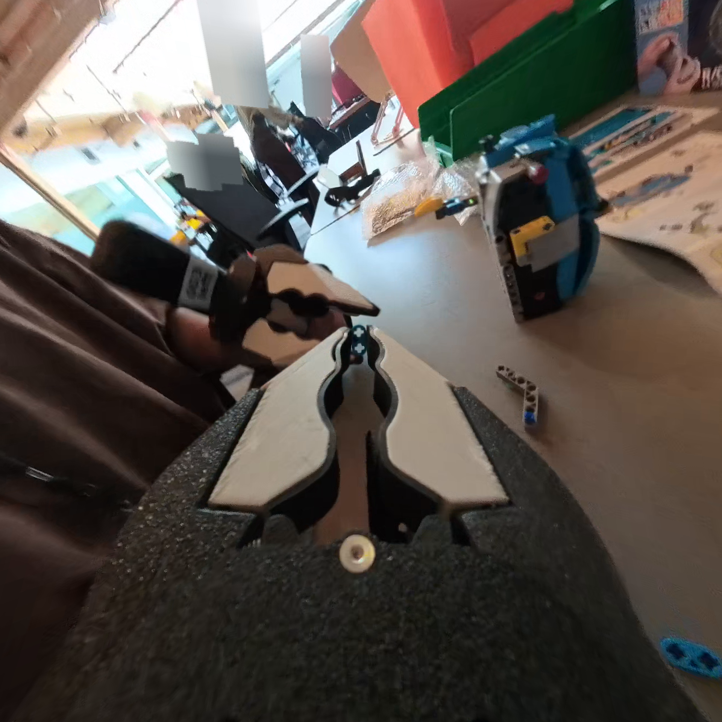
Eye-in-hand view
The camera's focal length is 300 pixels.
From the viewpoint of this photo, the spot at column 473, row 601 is 1.8in away.
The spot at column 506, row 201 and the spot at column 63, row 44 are 242.6in apart.
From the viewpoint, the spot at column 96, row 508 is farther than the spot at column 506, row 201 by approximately 2.8in.
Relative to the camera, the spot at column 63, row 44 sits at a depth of 141.3in.
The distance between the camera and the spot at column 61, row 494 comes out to 9.5in.
